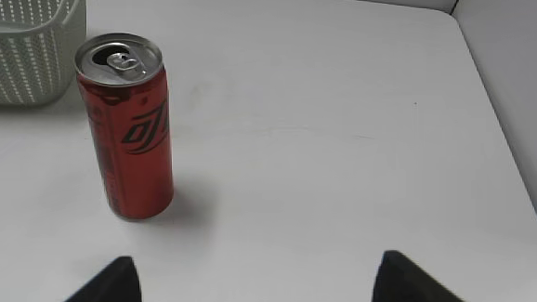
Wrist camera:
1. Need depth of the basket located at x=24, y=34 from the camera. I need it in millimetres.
367 mm
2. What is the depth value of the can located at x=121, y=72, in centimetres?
27.9 cm
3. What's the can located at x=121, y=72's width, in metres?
0.052 m
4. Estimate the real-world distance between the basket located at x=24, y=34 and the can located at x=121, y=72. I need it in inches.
5.8 in
